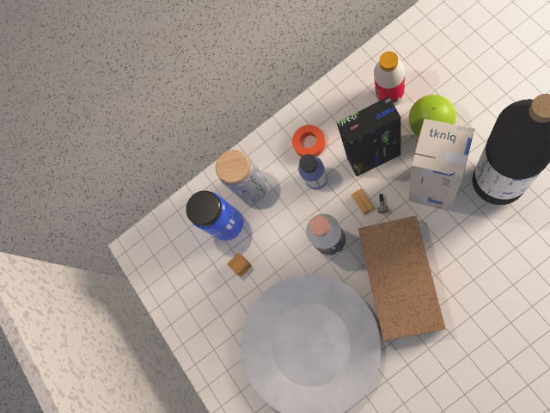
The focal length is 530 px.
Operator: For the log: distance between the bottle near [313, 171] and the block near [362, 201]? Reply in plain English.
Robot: ~11.2 centimetres
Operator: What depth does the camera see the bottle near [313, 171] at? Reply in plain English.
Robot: I'd estimate 90.8 centimetres.
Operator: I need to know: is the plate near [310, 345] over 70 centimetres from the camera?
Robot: yes
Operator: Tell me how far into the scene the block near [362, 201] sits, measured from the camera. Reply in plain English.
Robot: 95.1 centimetres.
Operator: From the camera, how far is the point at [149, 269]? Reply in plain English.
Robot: Around 102.4 centimetres.
